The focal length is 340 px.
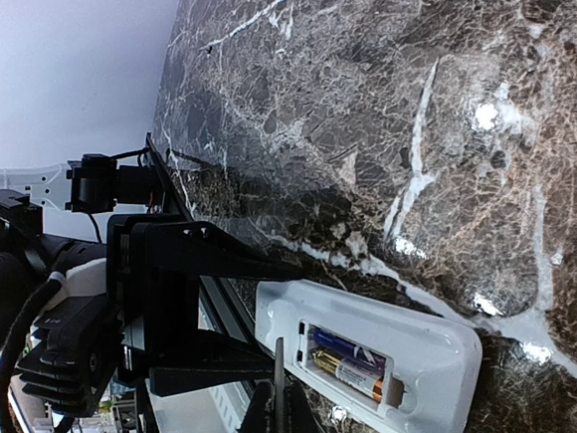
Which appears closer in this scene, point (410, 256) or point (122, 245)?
point (410, 256)

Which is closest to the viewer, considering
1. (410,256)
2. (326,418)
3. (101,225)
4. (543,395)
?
(543,395)

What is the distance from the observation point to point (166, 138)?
1.637 ft

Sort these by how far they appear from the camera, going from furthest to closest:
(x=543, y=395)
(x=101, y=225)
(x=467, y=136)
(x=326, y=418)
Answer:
(x=101, y=225) → (x=326, y=418) → (x=467, y=136) → (x=543, y=395)

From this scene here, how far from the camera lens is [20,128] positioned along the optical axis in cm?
53.4

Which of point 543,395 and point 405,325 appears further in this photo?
point 405,325

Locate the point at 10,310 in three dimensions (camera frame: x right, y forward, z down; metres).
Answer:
(-0.157, 0.143, 0.052)

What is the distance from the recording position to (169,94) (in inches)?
20.05

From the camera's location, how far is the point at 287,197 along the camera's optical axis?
0.656 feet

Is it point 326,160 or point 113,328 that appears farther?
point 326,160

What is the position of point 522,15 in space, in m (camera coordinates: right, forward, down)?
(0.078, 0.081, -0.066)

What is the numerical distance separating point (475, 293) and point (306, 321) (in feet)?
0.24

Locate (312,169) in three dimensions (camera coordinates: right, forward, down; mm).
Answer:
(13, 179, -25)

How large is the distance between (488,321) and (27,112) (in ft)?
2.55

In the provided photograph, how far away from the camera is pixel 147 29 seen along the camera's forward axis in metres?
0.57

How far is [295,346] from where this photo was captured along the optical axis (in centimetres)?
15.0

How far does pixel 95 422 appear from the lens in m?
2.35

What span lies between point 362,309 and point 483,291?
46mm

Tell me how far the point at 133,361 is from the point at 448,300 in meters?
0.16

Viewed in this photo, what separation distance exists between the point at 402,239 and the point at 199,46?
376 mm

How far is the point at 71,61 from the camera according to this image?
532 millimetres

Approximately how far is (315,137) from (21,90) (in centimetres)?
67.3

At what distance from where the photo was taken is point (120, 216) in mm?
165
